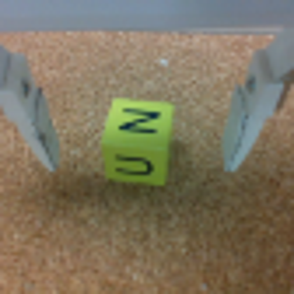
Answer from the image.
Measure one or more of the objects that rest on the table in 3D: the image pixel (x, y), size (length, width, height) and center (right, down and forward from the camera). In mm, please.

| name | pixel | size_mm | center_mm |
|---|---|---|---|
| yellow-green letter cube | [138, 134] | [36, 35, 35] | [-4, -2, 212] |

